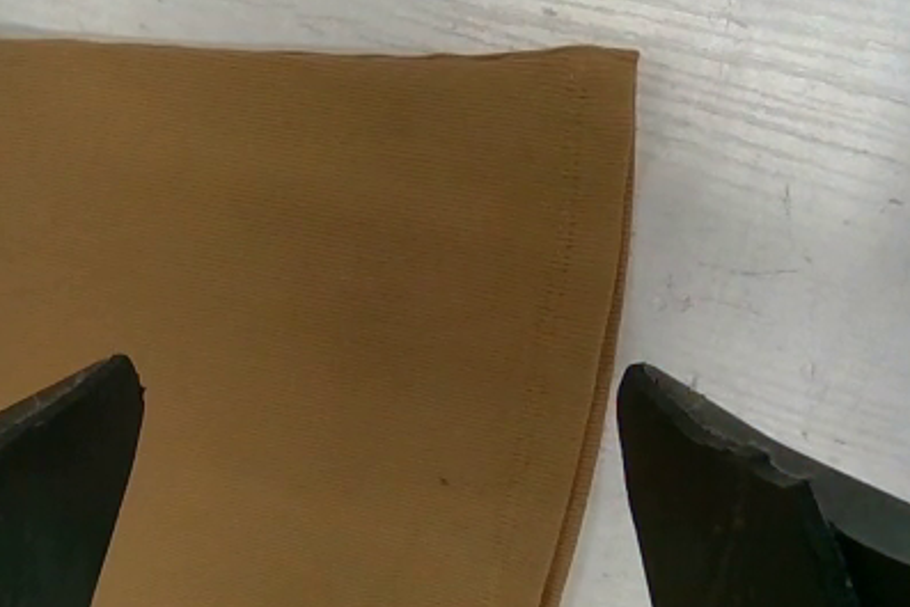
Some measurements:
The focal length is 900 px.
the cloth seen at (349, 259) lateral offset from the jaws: left 12 mm
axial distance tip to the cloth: 85 mm
